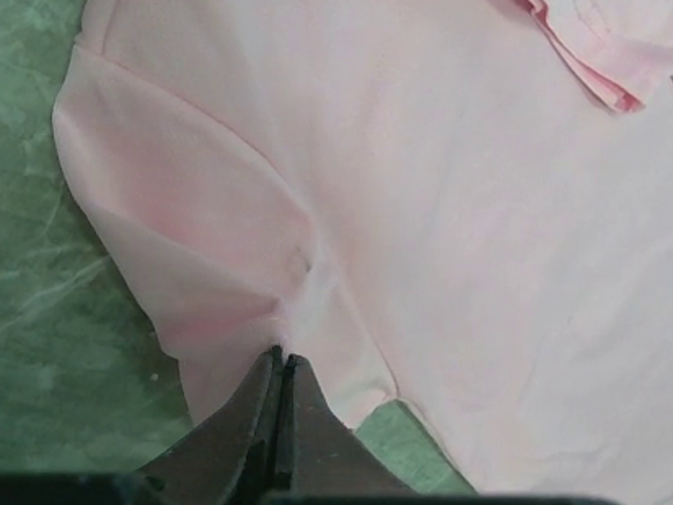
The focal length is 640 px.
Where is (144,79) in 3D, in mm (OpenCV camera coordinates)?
(-53, -48, 177)

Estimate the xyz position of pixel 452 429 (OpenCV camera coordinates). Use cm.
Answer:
(5.6, 8.6, 30.6)

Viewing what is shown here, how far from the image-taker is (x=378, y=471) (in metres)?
0.080

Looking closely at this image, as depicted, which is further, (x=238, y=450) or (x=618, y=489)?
(x=618, y=489)

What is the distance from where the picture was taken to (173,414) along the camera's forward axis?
0.215 meters

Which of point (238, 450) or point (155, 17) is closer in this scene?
point (238, 450)

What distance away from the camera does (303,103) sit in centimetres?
20.7

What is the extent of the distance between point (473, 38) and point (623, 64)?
0.092 m

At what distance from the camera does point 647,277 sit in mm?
367

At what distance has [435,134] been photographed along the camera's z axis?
24.4cm

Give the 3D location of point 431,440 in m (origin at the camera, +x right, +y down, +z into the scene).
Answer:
(0.045, 0.090, 0.301)

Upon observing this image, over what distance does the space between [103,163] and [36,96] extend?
23 millimetres

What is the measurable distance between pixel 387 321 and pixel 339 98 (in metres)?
0.091

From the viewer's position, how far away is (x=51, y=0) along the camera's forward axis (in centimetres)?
16.0

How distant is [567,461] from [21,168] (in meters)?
0.343

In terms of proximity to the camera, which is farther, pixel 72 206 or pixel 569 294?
pixel 569 294

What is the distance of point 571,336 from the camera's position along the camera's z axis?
34.0cm

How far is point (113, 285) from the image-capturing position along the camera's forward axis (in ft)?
0.624

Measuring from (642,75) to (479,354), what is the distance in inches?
5.74

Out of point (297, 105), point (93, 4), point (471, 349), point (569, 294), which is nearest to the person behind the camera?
point (93, 4)

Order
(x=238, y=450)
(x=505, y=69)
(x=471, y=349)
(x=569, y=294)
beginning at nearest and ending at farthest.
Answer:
(x=238, y=450) → (x=505, y=69) → (x=471, y=349) → (x=569, y=294)

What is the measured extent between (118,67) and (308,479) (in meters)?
0.162

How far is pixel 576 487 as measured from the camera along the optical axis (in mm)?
398
